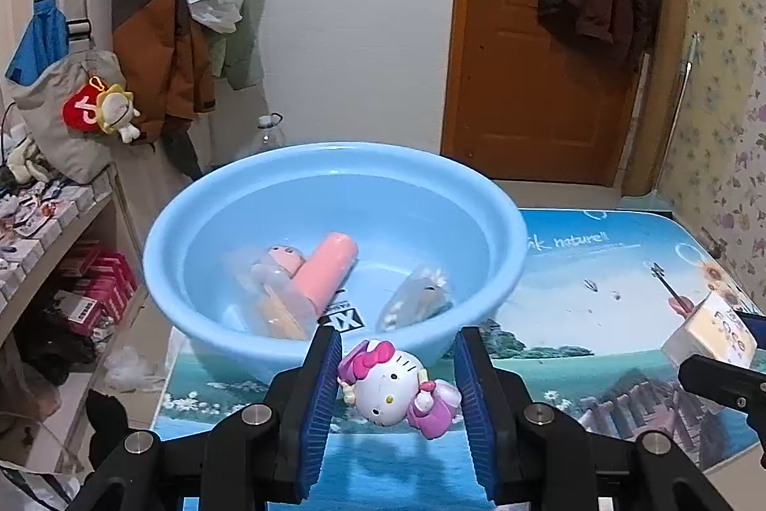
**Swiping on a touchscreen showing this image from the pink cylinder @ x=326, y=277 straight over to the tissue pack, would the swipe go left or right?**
right

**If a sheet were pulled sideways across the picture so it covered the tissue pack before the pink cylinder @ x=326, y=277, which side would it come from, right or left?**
right

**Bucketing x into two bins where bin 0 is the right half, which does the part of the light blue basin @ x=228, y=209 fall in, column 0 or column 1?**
column 1

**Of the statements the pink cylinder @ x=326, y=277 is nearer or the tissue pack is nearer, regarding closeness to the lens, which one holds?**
the tissue pack is nearer

